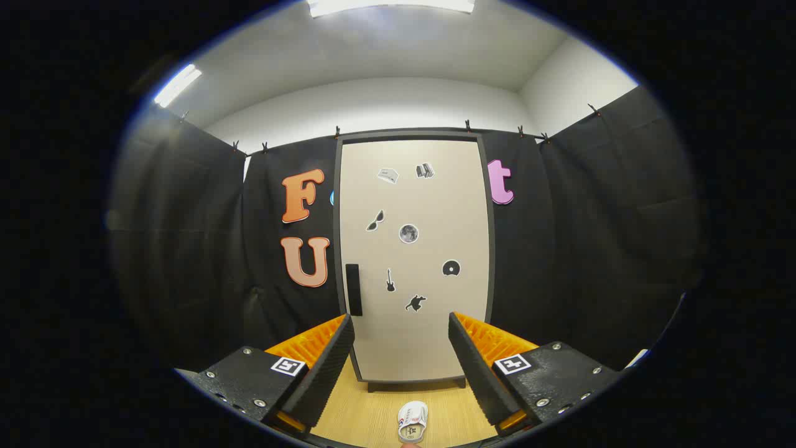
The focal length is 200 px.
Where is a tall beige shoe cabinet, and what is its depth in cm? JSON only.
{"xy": [413, 261], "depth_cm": 42.8}
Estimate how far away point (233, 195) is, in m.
0.85
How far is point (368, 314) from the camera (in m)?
0.43
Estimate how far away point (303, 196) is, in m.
0.96
